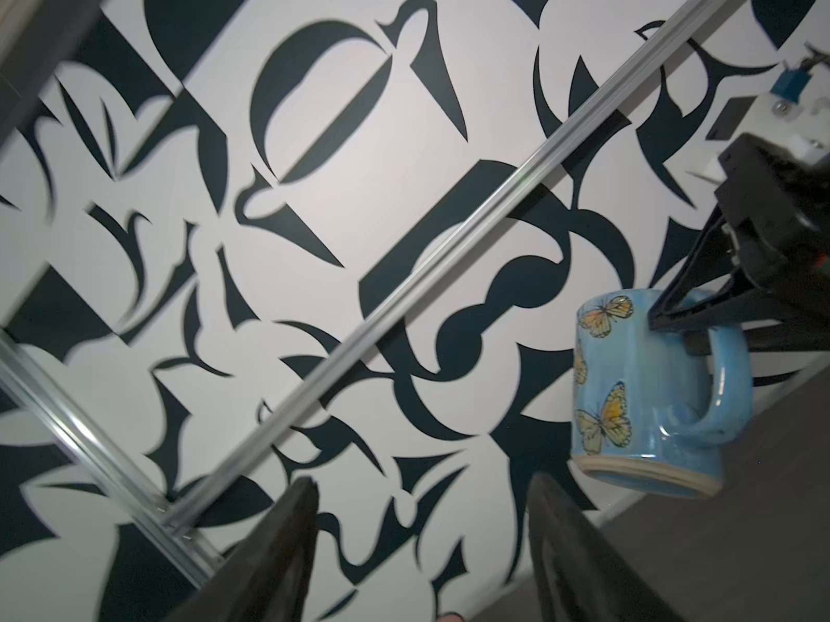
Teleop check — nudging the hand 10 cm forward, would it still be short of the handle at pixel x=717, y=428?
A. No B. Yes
A. No
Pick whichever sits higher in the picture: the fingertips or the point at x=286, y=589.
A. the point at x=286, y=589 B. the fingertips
B. the fingertips
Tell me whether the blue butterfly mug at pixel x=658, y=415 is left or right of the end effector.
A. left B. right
B. right
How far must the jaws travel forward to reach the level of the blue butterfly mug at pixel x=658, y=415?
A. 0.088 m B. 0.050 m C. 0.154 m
A. 0.088 m
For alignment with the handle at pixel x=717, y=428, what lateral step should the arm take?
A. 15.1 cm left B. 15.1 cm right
B. 15.1 cm right
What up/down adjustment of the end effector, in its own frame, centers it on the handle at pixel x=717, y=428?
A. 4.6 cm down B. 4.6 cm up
A. 4.6 cm down
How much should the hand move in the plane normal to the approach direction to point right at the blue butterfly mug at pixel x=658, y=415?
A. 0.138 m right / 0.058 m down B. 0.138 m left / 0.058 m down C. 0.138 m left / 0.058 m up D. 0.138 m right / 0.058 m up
A. 0.138 m right / 0.058 m down
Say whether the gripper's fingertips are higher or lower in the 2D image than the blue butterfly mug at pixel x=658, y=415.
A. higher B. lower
B. lower
